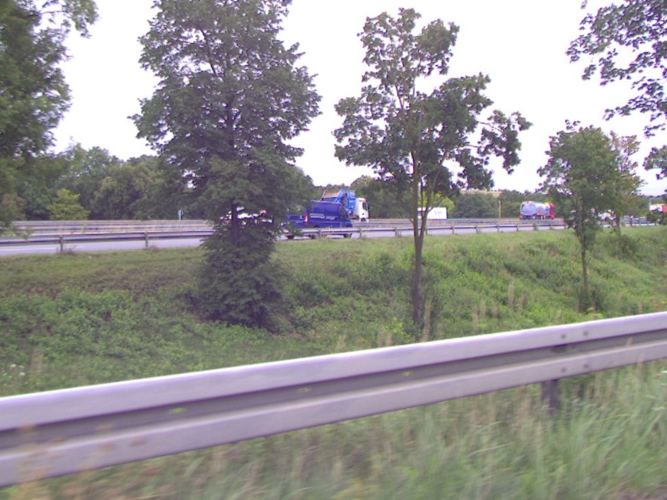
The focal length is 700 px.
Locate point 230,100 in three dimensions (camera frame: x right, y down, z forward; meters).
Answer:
(-3.24, -4.50, 21.46)

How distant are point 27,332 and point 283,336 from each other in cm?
826

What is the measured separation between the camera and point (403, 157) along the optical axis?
88.7 ft

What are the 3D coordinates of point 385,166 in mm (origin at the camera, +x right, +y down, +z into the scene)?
(1985, -3177, 27930)

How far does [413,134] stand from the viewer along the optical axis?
27.2 m

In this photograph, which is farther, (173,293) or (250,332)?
(173,293)

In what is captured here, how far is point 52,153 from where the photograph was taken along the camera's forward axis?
17080 millimetres

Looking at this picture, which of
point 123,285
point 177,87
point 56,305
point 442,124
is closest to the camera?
point 56,305

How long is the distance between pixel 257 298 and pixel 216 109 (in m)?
6.03

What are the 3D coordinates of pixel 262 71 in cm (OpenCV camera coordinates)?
(-250, -603, 2396)

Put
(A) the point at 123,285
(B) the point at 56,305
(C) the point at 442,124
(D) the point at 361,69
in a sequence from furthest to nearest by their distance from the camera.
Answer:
(D) the point at 361,69, (C) the point at 442,124, (A) the point at 123,285, (B) the point at 56,305

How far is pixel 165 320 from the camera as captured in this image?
21.4 meters

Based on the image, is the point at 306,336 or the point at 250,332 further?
the point at 306,336

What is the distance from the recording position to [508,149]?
27976 millimetres

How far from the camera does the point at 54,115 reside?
616 inches

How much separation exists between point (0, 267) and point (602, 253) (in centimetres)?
4968

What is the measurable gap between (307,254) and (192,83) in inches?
497

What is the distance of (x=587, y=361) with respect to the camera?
15.2 feet

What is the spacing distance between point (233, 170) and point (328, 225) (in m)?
16.7

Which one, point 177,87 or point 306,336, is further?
point 306,336

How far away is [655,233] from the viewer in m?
76.3

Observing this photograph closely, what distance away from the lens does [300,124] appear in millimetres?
24131

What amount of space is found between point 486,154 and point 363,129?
4.80 metres
